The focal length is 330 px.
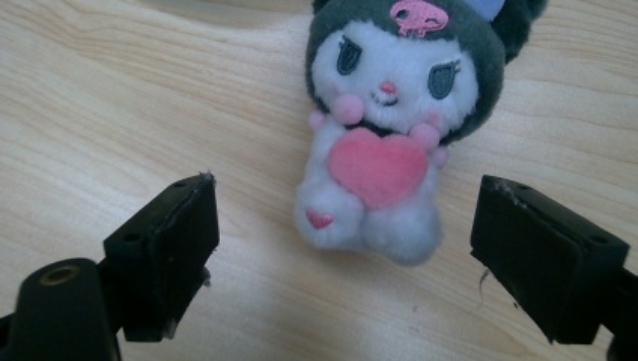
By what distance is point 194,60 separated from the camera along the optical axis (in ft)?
0.491

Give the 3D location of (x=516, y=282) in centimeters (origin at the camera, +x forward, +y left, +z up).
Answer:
(8.0, -4.9, -2.5)

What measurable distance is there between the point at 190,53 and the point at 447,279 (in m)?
0.158

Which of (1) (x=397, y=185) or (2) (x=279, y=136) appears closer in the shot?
(1) (x=397, y=185)

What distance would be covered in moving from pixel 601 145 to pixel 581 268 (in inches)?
4.99

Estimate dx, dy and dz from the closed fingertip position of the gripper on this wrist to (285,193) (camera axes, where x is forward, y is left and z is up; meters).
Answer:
(0.038, 0.024, 0.001)

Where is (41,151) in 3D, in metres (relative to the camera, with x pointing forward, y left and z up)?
(0.148, 0.127, 0.013)

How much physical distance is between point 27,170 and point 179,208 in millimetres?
122

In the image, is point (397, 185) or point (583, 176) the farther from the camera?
point (583, 176)

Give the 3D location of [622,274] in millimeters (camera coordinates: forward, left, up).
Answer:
(63, -59, -18)

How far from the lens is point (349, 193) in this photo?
0.334 ft

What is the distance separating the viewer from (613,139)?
0.153 meters

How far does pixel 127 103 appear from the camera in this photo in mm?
149

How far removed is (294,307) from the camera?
0.150m

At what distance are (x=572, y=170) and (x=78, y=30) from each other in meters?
0.238

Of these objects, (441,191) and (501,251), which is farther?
(441,191)

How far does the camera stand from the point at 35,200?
0.485ft

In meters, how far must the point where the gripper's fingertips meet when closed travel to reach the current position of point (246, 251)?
0.062

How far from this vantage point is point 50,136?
0.487 feet

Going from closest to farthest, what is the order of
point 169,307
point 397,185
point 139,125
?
point 169,307 < point 397,185 < point 139,125

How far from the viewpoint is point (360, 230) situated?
0.348 feet

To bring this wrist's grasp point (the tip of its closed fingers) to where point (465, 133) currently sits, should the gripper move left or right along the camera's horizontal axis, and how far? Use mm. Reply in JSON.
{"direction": "right", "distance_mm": 43}

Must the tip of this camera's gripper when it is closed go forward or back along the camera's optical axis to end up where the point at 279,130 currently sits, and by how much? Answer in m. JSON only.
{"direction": "forward", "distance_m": 0.038}

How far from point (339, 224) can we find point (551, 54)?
136mm

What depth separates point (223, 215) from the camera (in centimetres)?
14.9

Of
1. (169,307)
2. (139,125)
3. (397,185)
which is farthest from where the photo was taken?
(139,125)
